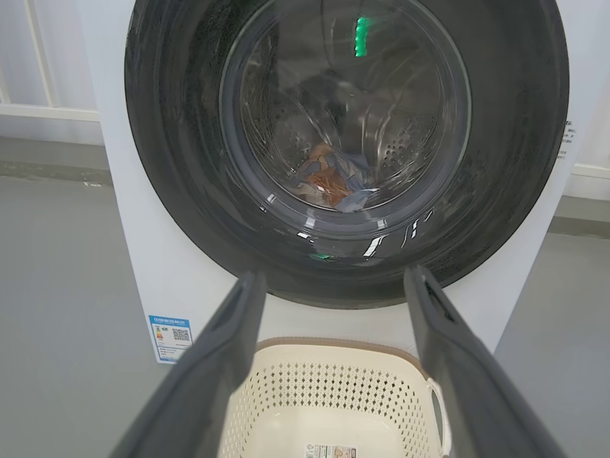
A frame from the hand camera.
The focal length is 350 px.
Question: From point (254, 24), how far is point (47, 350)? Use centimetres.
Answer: 68.7 centimeters

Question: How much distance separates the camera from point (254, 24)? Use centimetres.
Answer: 37.7 centimeters

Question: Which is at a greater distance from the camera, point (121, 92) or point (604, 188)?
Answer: point (604, 188)

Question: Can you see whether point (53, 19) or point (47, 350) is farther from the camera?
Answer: point (53, 19)

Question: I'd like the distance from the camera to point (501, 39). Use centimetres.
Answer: 31.9 centimeters

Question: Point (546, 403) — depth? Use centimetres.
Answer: 59.8 centimeters

